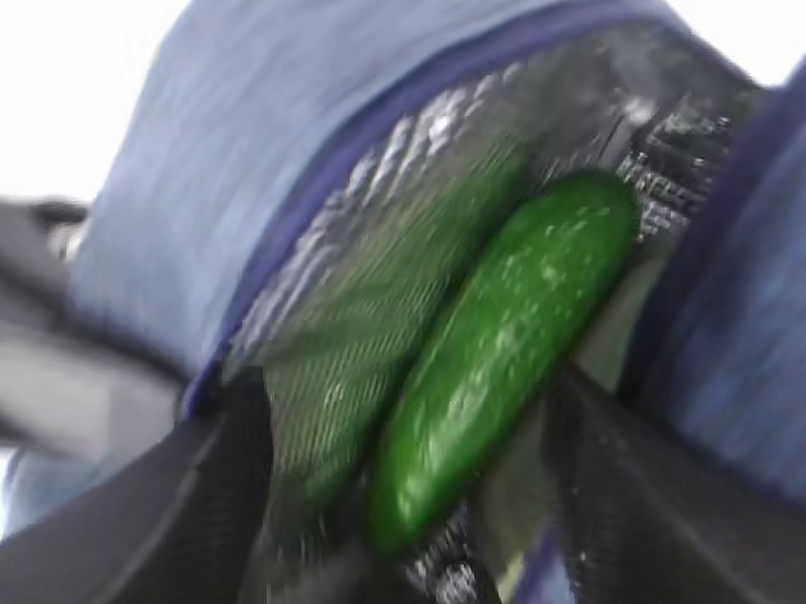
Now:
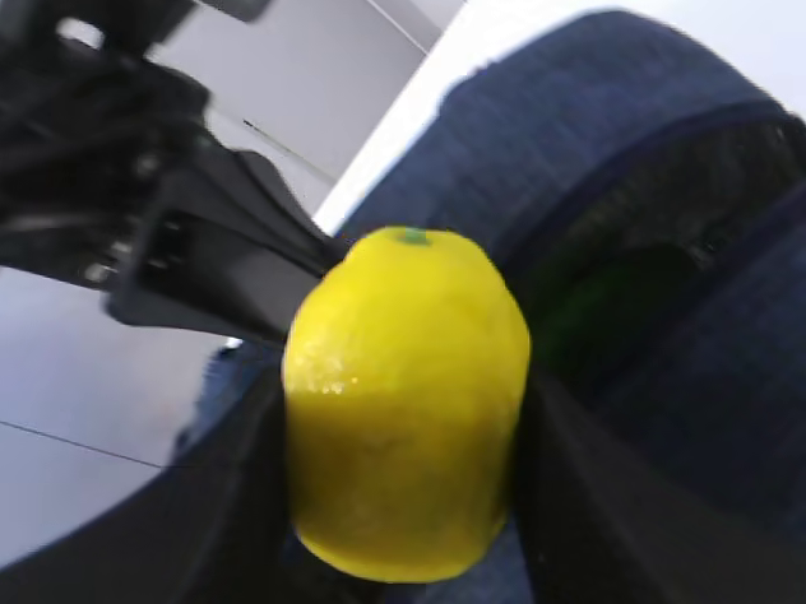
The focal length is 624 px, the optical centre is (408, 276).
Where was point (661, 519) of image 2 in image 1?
on the gripper
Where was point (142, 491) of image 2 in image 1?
on the gripper
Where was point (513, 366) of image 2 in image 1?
moved
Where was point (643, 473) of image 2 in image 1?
on the gripper
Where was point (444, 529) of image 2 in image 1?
out of view
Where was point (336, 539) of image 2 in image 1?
out of view
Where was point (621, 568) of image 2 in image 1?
on the gripper
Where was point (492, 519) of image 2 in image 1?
moved
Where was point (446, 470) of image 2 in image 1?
out of view
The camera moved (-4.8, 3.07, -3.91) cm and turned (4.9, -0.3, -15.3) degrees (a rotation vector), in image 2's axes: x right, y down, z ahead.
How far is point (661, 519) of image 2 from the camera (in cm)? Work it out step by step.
Match in image 1: it moves with the camera, so can't triangulate
Depth by eye ≈ 7.0 cm
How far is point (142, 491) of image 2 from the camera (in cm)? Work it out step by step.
Match in image 1: it moves with the camera, so can't triangulate
Depth by eye ≈ 7.6 cm
